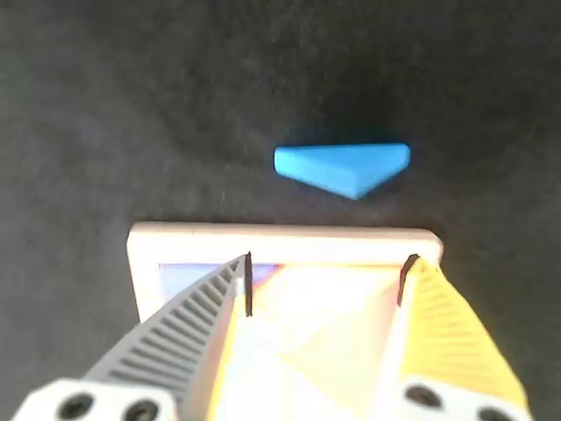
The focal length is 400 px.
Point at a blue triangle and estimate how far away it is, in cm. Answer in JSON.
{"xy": [343, 167], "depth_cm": 13.0}
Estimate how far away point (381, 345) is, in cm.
18.0
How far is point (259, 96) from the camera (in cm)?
12.8
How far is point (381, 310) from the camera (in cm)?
17.0
